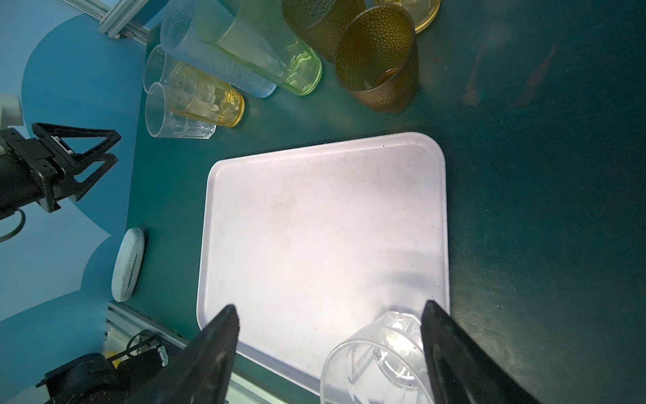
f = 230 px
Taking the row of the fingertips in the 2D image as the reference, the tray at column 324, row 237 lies above it.
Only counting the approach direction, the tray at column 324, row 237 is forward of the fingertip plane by 166 mm.
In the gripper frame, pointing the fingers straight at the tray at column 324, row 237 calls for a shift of 2 mm right and 95 mm down.
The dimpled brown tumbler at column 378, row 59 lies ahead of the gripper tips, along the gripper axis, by 215 mm.
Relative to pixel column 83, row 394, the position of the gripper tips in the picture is higher.
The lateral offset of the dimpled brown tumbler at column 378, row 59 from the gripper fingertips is 61 mm right.
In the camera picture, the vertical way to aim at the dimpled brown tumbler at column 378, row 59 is up.
